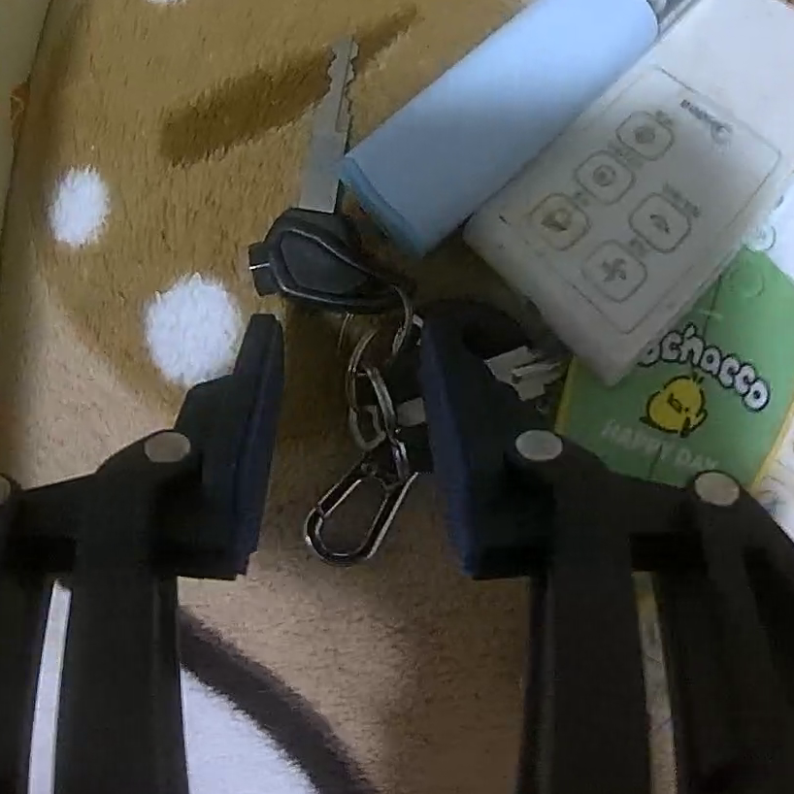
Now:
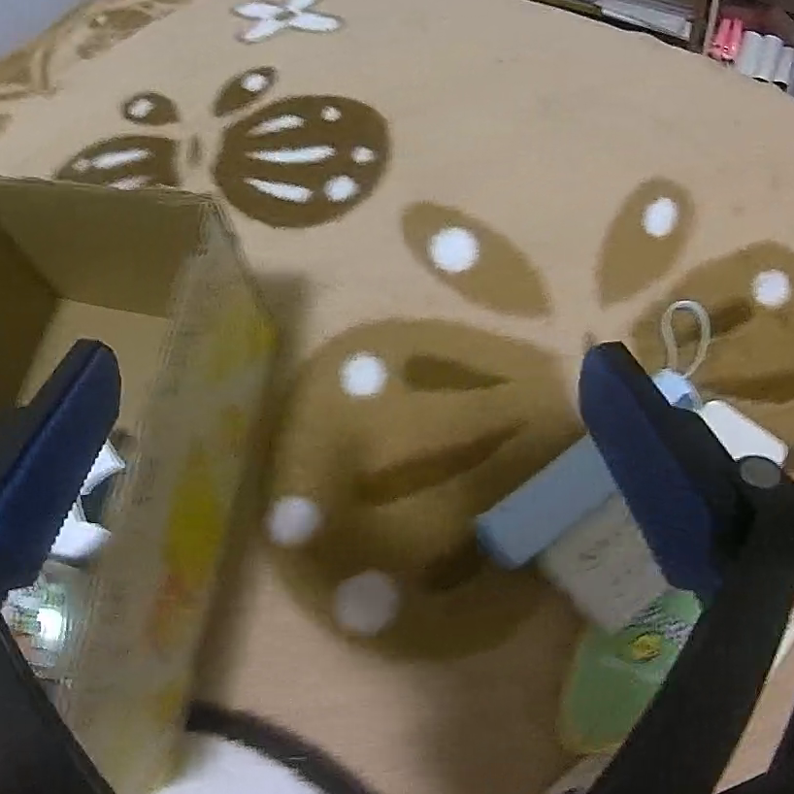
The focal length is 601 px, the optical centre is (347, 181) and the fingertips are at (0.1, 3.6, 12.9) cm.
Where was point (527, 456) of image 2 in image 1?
[427, 59]
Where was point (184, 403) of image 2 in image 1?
out of view
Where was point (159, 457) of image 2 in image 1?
out of view
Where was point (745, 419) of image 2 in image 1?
[792, 9]
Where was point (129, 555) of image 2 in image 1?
out of view
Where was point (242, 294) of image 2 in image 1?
out of view
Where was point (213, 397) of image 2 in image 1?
out of view
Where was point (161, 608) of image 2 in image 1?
out of view
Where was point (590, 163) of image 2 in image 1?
out of view
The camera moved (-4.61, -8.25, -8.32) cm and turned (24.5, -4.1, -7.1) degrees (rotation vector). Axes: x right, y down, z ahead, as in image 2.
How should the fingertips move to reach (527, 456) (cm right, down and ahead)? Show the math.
In image 1: (427, 59)
Lens distortion: too large to triangulate
Depth ≈ 23.4 cm
Right of the camera ≈ 7.8 cm
Down from the camera ≈ 12.0 cm
Offset = (right, down, depth) − fingertips = (7.8, 12.0, 23.4) − (0.1, 3.6, 12.9) = (7.7, 8.4, 10.5) cm
Between the fingers? no
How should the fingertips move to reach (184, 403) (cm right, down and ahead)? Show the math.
In image 1: out of view, so can't triangulate
Depth ≈ 18.7 cm
Right of the camera ≈ -5.5 cm
Down from the camera ≈ 7.5 cm
Offset = (right, down, depth) − fingertips = (-5.5, 7.5, 18.7) − (0.1, 3.6, 12.9) = (-5.6, 3.9, 5.8) cm
Between the fingers? no
